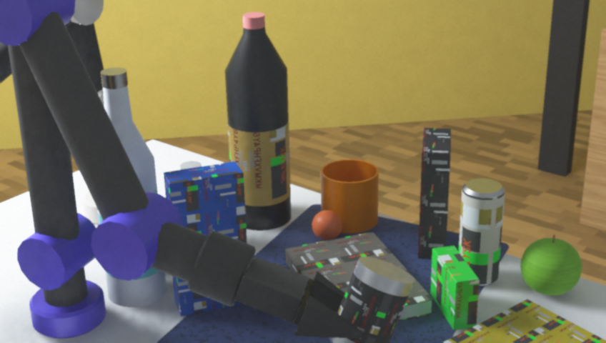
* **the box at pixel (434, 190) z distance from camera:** 4.0 feet
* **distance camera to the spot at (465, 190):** 3.8 feet
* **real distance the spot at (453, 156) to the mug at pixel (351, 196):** 6.8 feet
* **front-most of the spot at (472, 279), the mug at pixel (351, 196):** The spot at (472, 279)
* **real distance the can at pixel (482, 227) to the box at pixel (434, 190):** 0.3 feet
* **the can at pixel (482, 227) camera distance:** 3.8 feet
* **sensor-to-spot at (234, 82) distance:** 4.2 feet
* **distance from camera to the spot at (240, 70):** 4.2 feet
